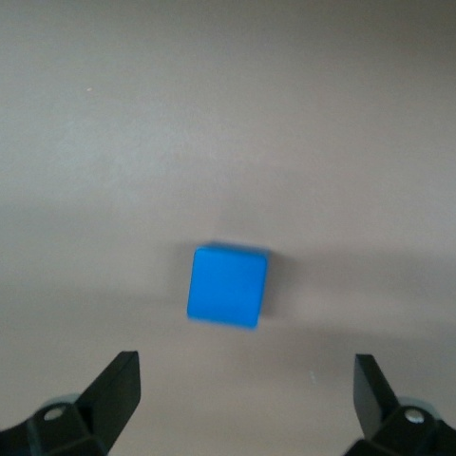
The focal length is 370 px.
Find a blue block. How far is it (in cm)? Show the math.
Position in the image: (229, 273)
Endpoints: (191, 280), (263, 289)
Apparent size = √((263 − 191)² + (289 − 280)²) = 73 px
Physical size ≈ 4.9 cm
Depth = focal length × physical size / apparent size = 370 × 4.9 / 73 = 24.8 cm
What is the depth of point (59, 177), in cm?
29.3
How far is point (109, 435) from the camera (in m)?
0.12
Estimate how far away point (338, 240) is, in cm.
29.2
